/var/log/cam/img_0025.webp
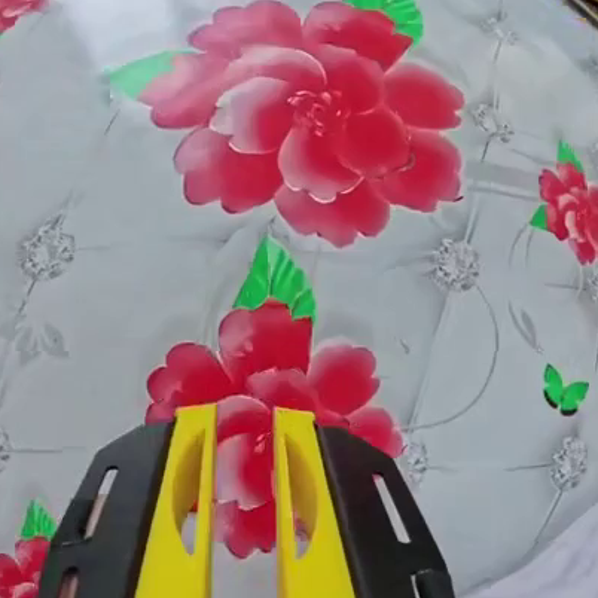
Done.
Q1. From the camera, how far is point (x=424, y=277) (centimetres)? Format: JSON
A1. {"estimate_cm": 25.0}

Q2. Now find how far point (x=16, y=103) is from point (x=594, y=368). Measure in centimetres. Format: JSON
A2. {"estimate_cm": 44.1}

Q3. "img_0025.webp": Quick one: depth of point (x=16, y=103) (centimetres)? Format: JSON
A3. {"estimate_cm": 24.9}

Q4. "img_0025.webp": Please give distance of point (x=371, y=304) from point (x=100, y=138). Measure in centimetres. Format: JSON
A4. {"estimate_cm": 19.7}

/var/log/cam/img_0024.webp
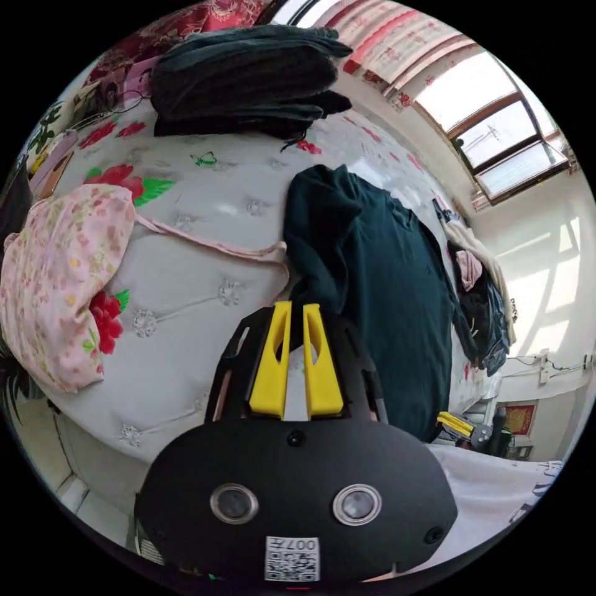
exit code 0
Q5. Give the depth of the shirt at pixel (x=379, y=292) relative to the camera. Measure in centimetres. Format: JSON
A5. {"estimate_cm": 32.9}

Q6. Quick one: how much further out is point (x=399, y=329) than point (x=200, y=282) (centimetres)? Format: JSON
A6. {"estimate_cm": 12.9}

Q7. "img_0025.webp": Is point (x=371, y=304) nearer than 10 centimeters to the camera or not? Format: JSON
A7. {"estimate": false}

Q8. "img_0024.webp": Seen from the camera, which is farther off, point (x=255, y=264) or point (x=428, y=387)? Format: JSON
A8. {"estimate": "point (x=428, y=387)"}

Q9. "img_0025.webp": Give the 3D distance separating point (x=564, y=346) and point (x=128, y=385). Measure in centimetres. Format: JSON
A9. {"estimate_cm": 27.4}

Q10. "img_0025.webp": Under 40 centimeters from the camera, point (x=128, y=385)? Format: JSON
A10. {"estimate": true}

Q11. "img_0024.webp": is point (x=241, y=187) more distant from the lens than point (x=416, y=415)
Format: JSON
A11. {"estimate": false}

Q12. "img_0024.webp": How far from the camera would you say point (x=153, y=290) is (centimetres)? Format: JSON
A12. {"estimate_cm": 17.6}

